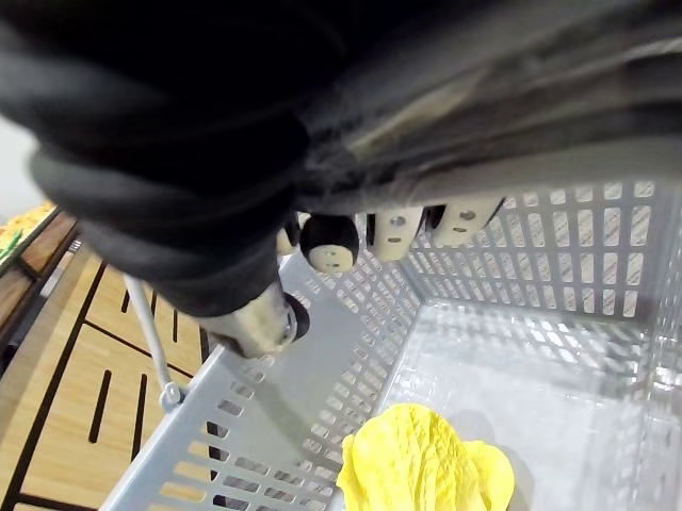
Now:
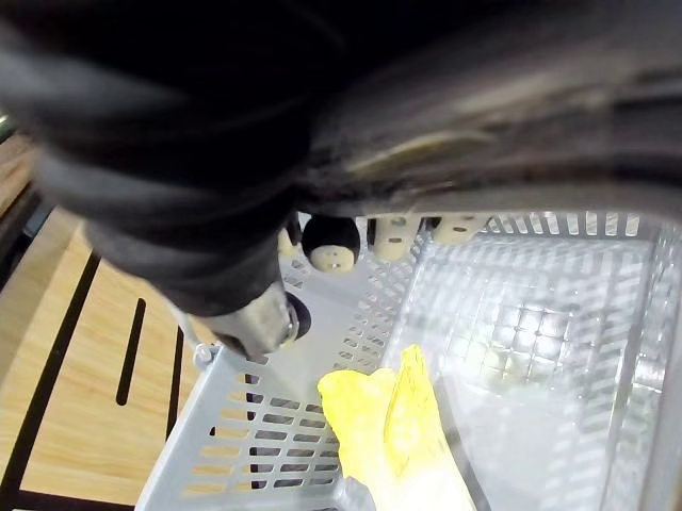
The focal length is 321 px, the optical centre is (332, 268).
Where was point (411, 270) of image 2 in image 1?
hidden
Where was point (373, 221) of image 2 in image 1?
on the gripper
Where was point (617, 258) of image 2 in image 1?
hidden
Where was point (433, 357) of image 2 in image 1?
hidden
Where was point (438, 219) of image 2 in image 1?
on the gripper
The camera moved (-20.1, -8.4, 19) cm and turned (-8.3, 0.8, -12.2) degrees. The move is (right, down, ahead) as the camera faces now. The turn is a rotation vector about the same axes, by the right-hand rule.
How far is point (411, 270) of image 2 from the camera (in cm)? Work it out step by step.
Match in image 1: hidden, so can't triangulate
Estimated depth: about 35.2 cm
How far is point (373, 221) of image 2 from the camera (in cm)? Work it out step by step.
Match in image 1: it moves with the camera, so can't triangulate
Estimated depth: about 9.6 cm
